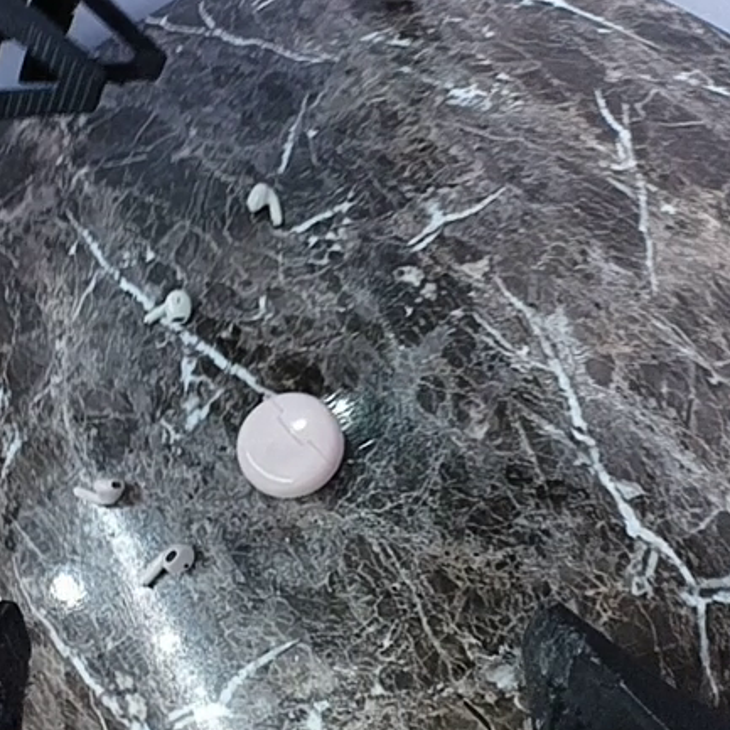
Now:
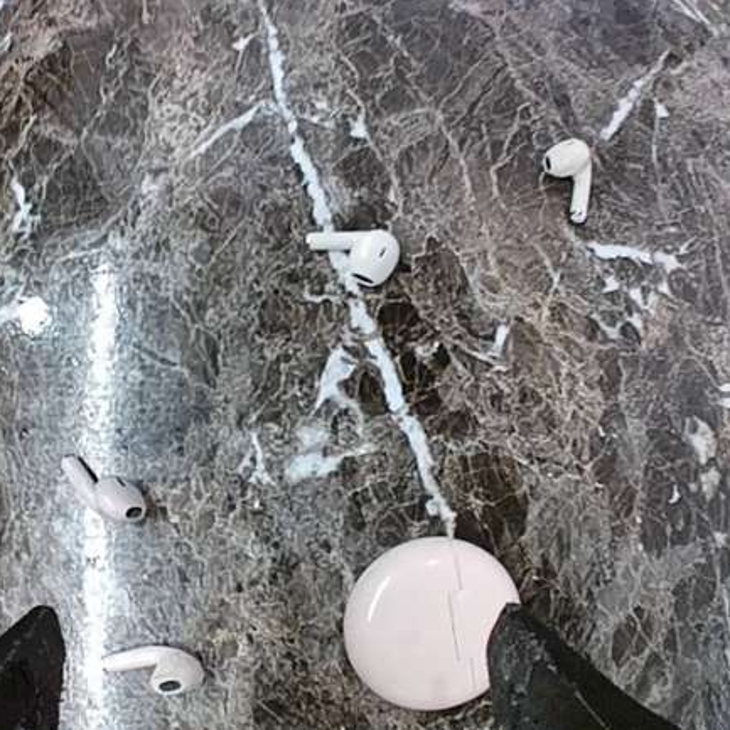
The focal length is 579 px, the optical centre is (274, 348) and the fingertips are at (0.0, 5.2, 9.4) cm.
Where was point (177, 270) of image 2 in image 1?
[92, 373]
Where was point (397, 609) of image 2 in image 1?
[257, 440]
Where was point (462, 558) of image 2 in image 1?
[279, 400]
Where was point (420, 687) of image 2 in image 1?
[299, 473]
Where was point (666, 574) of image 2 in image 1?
[430, 350]
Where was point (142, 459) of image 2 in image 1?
[114, 467]
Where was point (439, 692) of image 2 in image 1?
[312, 472]
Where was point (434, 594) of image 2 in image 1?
[269, 420]
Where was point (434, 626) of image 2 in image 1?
[278, 435]
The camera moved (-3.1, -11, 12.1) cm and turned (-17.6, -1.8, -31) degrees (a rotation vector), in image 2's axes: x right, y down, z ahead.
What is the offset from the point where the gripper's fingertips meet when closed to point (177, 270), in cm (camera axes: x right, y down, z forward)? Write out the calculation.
Match in image 1: (92, 373)
Lens distortion: small
Without the rotation = (92, 373) rotated by (17.6, 1.8, 31) degrees = (163, 101)
Parallax in y = 101 - 270 = -169 px
Pixels from centre = 101 - 348 = -247 px
Depth = (focal length × move down - pixels from centre × move ahead) / parallax = (579 × (-11) - (-247) × 12.1) / (-169) = (-6369 - (-2988.7)) / (-169) = -3380.3 / (-169) = 20.0 cm
Right of the camera = (x - centre x) × depth / focal length = (177 - 274) × 20.0 / 579 = -3.4 cm
Down from the camera = (y - centre y) × depth / focal length = (270 - 348) × 20.0 / 579 = -2.7 cm
From the fingertips = (right, down, depth) - fingertips = (-3.4, -2.7, 20.0) - (0.0, 5.2, 9.4) = (-3.4, -7.9, 10.6) cm
If I closed now, would that point be between the fingertips? no
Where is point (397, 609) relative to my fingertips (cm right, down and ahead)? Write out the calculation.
Match in image 1: (257, 440)
Lens distortion: noticeable, but triangulation still works here
Without the rotation = (257, 440) rotated by (17.6, 1.8, 31) degrees = (277, 252)
Parallax in y = 252 - 609 = -357 px
Pixels from centre = 252 - 348 = -96 px
Depth = (focal length × move down - pixels from centre × move ahead) / parallax = (579 × (-11) - (-96) × 12.1) / (-357) = (-6369 - (-1161.6)) / (-357) = -5207.4 / (-357) = 14.6 cm
Right of the camera ≈ 3.4 cm
Down from the camera ≈ 7.2 cm
From the fingertips = (right, down, depth) - fingertips = (3.4, 7.2, 14.6) - (0.0, 5.2, 9.4) = (3.4, 2.0, 5.2) cm
If I closed now, would that point be between the fingertips? no
